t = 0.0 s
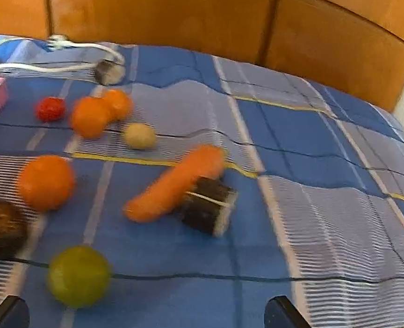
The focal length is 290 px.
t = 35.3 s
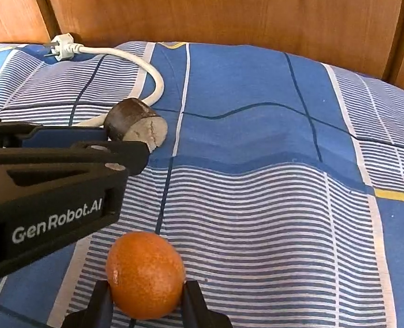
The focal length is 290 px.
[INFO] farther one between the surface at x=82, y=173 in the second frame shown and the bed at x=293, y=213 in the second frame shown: The bed at x=293, y=213 in the second frame shown
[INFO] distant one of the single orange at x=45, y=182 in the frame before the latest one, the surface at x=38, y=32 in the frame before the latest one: The surface at x=38, y=32 in the frame before the latest one
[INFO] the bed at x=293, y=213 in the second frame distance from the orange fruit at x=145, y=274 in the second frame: 8.1 cm
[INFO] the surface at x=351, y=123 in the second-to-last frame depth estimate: 41.2 cm
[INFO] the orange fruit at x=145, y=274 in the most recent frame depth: 10.0 cm
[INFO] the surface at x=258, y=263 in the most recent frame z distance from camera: 12.8 cm
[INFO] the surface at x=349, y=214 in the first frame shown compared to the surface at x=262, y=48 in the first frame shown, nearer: The surface at x=349, y=214 in the first frame shown
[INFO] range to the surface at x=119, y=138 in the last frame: 15.7 cm
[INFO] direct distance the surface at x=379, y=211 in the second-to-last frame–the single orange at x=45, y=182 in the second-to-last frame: 30.7 cm
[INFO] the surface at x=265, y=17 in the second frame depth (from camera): 25.9 cm
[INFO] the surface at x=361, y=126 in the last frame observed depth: 20.1 cm
